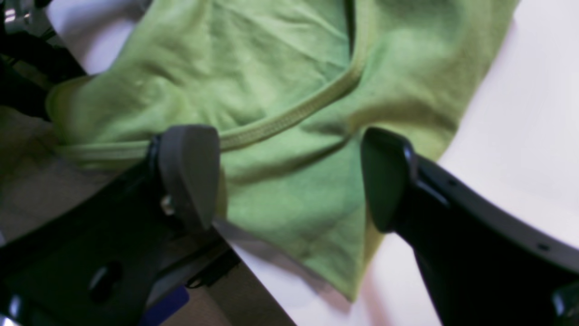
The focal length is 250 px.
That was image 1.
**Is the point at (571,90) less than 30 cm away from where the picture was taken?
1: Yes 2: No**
1

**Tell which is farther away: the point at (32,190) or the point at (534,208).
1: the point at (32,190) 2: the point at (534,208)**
1

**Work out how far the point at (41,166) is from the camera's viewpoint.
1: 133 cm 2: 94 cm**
2

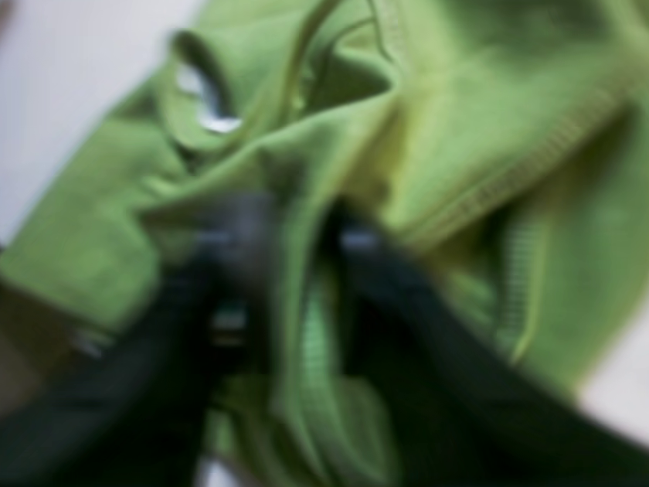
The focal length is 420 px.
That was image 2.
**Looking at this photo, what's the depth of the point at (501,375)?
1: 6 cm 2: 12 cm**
1

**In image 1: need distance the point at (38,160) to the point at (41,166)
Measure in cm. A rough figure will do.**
3 cm.

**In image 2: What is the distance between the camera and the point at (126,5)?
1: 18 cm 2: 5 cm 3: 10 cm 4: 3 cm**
1

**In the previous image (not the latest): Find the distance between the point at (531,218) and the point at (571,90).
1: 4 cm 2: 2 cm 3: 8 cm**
3

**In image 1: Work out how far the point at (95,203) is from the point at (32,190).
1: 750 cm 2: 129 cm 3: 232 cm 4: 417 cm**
2

